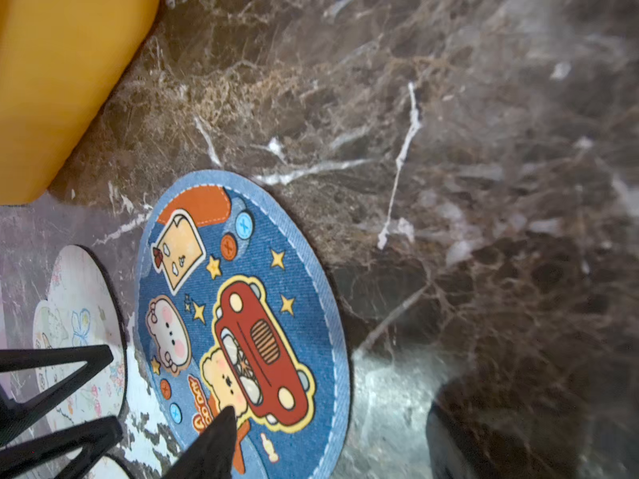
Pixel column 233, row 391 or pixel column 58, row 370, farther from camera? Pixel column 58, row 370.
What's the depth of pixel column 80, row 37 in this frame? About 152 millimeters.
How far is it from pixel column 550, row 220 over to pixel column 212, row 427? About 111 millimeters.
